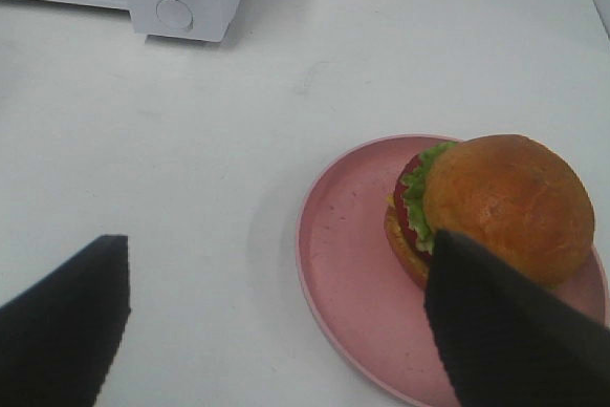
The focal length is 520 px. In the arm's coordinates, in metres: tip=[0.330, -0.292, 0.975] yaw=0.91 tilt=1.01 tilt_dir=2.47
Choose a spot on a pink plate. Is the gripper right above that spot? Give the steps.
Pink plate: at (347, 251)
Where the gripper would land: below the image
Offset right in the image ≈ 0.060 m
Offset up in the image ≈ 0.113 m
Image right, in the arm's axes = (cos(yaw), sin(yaw)) = (cos(0.91), sin(0.91)) = (0.614, 0.790)
Image up, in the arm's axes = (-sin(yaw), cos(yaw)) = (-0.790, 0.614)
Move = offset right · image right + offset up · image up = 0.060 · (0.614, 0.790) + 0.113 · (-0.790, 0.614) = (-0.052, 0.117) m
New position = tip + move = (0.330, -0.292) + (-0.052, 0.117) = (0.278, -0.175) m
Distance to move = √((-0.052)² + 0.117²) = 0.128 m
Lined up (within 0.02 m)? 0.128 ≥ 0.02, so no
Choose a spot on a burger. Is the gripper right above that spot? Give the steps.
Burger: at (499, 202)
Where the gripper would land: below the image
Offset right in the image ≈ 0.134 m
Offset up in the image ≈ 0.102 m
Image right, in the arm's axes = (cos(yaw), sin(yaw)) = (cos(0.91), sin(0.91)) = (0.614, 0.790)
Image up, in the arm's axes = (-sin(yaw), cos(yaw)) = (-0.790, 0.614)
Move = offset right · image right + offset up · image up = 0.134 · (0.614, 0.790) + 0.102 · (-0.790, 0.614) = (0.002, 0.168) m
New position = tip + move = (0.330, -0.292) + (0.002, 0.168) = (0.332, -0.124) m
Distance to move = √(0.002² + 0.168²) = 0.168 m
Lined up (within 0.02 m)? 0.168 ≥ 0.02, so no
